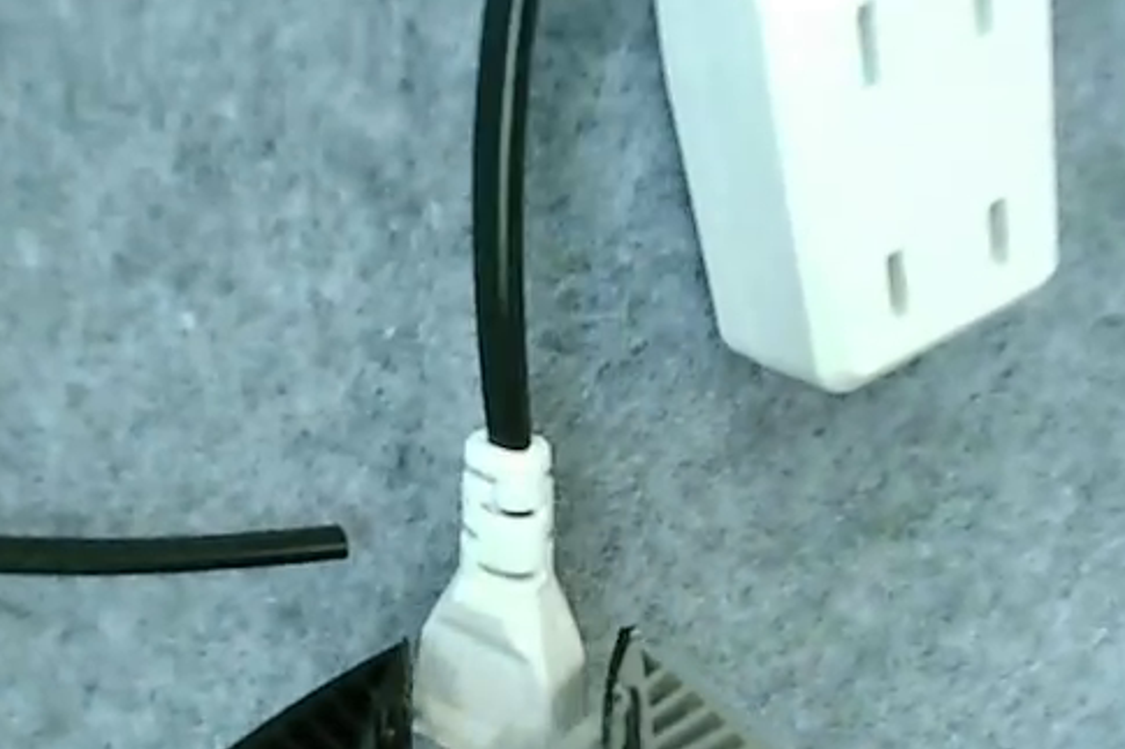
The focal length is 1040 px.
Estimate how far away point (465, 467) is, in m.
0.112
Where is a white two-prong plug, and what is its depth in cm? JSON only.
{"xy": [504, 666], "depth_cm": 11.6}
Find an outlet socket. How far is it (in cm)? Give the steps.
Position in the image: (866, 147)
Edge pixels: (687, 186), (1055, 174)
Apparent span = sqrt((1055 - 687)**2 + (186 - 174)**2) = 368 px
Physical span ~ 3.4 cm
Distance from the camera = focal length * physical span / apparent span = 1040 * 3.4 / 368 = 9.6 cm
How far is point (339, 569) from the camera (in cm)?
12.0
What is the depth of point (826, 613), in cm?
14.8
